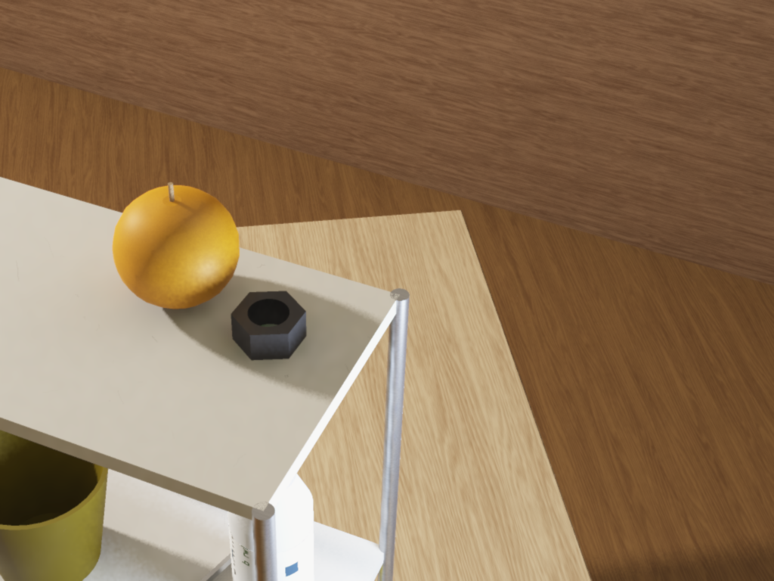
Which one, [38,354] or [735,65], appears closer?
[38,354]

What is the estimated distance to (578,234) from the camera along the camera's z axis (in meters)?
3.071

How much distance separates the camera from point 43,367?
23.95 inches

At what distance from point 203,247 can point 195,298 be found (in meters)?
0.028

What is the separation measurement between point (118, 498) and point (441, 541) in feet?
1.926

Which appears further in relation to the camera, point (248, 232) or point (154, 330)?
point (248, 232)

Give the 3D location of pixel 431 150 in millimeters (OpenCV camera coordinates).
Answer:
(110, -347, 3122)

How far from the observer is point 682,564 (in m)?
2.322

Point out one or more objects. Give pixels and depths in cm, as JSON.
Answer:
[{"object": "nut", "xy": [267, 313], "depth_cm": 63.2}]

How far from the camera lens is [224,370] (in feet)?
2.004

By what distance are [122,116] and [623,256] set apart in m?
1.396

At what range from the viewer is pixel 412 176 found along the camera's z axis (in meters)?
3.196

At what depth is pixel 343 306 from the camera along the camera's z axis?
2.130ft

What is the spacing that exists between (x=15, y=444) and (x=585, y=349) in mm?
2097

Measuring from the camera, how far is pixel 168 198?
2.026 ft

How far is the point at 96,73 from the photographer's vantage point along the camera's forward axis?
11.263 ft

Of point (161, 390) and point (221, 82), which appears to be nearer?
point (161, 390)

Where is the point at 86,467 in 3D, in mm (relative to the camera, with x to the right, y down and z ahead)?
(-185, 109, 774)
